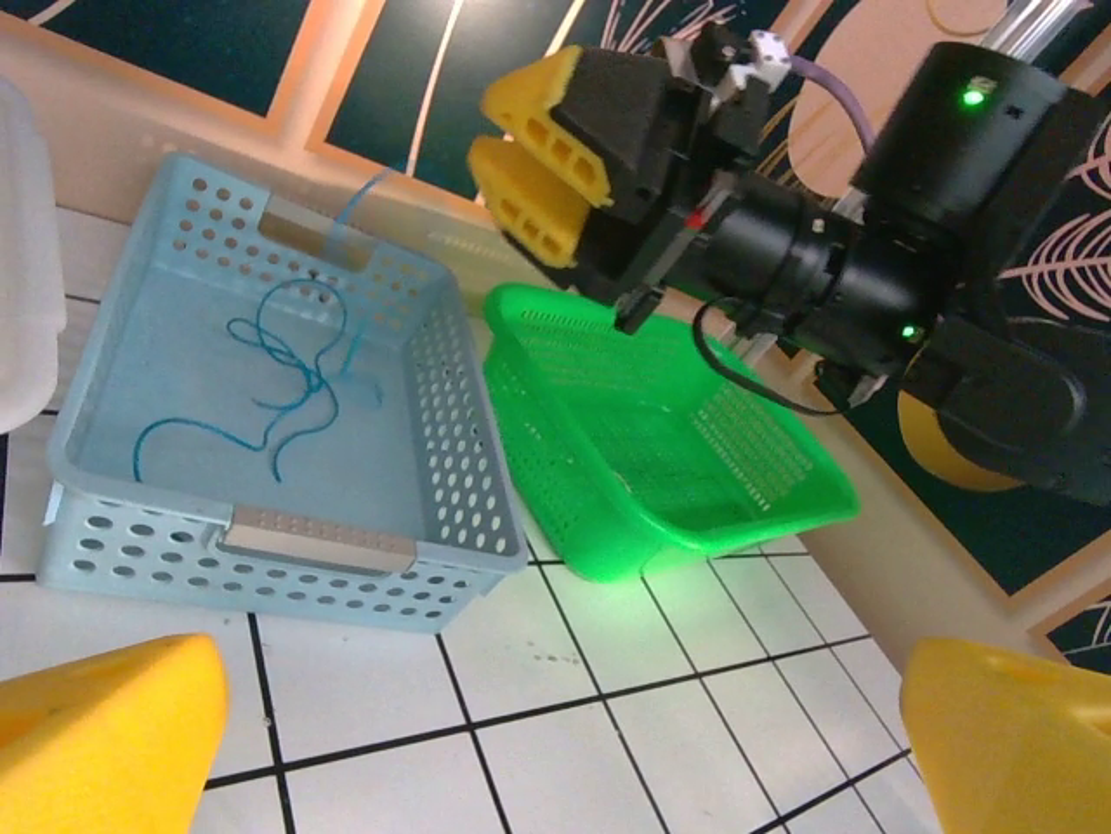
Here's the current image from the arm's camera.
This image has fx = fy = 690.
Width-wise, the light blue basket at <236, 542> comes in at 21 cm.
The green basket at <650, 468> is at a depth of 66 cm.
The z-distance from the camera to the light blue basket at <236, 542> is 27 cm.
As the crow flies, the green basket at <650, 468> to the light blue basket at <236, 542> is 45 cm.
